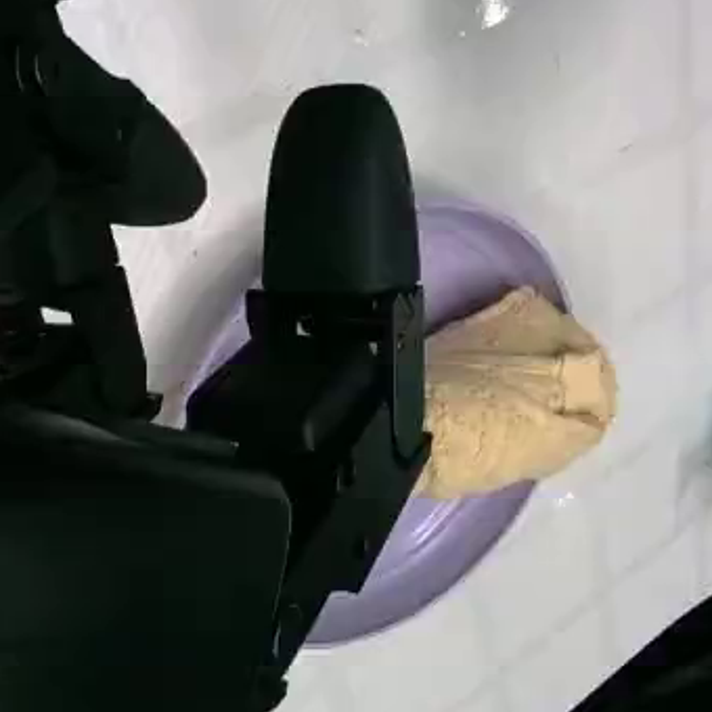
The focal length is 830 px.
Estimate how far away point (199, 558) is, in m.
0.07
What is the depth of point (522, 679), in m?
0.52
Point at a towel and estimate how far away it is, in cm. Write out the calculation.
Pixel: (522, 390)
Endpoints: (513, 481), (527, 287)
Size in pixels = √((527 − 513)² + (481 − 287)²) = 195 px
Actual size ≈ 8.6 cm
Distance = focal length × actual size / size in pixels = 830 × 8.6 / 195 = 36.6 cm
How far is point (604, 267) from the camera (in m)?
0.43
